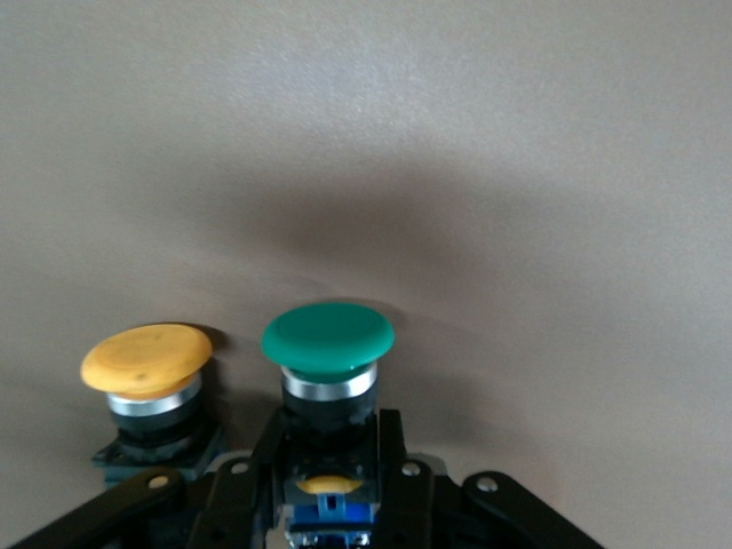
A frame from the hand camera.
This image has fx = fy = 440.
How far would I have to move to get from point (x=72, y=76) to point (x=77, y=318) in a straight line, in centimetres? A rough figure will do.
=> about 8 cm
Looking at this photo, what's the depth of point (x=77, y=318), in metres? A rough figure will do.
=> about 0.16 m
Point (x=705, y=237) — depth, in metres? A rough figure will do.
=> about 0.15 m
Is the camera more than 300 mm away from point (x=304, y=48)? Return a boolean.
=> false
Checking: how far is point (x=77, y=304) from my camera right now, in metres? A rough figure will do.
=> about 0.16 m
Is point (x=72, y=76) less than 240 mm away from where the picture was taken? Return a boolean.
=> true
